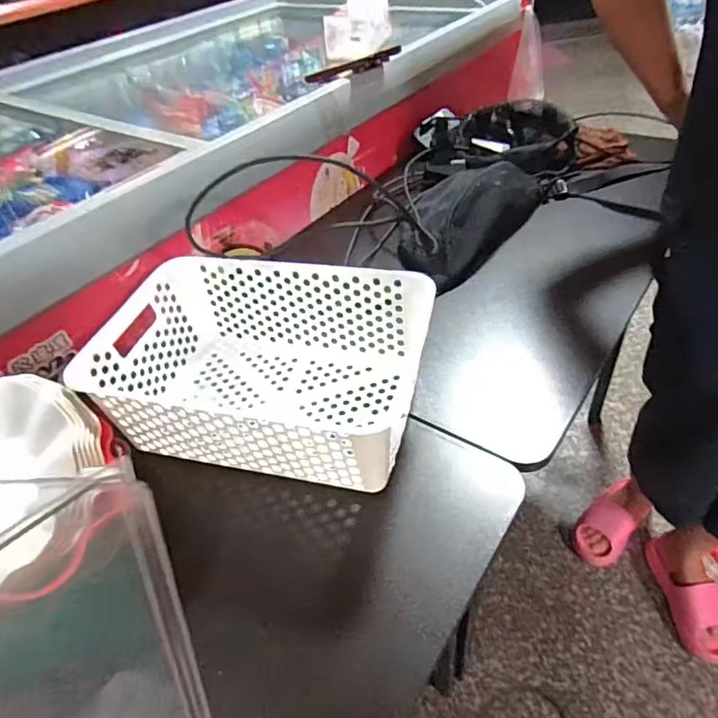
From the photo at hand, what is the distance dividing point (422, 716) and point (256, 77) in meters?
1.412

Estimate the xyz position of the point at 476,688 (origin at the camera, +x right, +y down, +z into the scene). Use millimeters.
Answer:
(223, 623, 988)

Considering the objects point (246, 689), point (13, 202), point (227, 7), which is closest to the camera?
point (246, 689)

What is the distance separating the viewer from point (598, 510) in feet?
3.869

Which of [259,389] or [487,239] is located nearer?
[259,389]

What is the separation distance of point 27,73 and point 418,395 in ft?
3.710

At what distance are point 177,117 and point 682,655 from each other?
4.800 feet

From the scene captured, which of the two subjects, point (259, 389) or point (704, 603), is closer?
point (259, 389)

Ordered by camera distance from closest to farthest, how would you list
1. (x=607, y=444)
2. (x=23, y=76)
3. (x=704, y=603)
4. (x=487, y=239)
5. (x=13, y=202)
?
(x=487, y=239), (x=13, y=202), (x=704, y=603), (x=23, y=76), (x=607, y=444)

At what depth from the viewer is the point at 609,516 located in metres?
1.156

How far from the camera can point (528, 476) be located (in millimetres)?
1300

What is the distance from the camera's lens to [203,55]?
1.423 meters

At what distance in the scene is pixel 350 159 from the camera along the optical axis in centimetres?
90.3

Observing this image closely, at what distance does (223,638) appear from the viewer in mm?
405

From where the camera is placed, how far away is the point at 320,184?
84.9cm

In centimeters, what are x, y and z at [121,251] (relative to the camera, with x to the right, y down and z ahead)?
(-33.9, -15.4, 75.6)

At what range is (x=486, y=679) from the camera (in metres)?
0.997

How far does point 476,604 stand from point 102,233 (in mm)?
985

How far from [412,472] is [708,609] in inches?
35.13

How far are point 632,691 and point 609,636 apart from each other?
0.315 feet

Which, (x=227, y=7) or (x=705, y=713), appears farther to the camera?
(x=227, y=7)

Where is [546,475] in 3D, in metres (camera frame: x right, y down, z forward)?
(0.466, 0.289, 1.294)

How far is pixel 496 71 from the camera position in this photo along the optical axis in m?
1.218
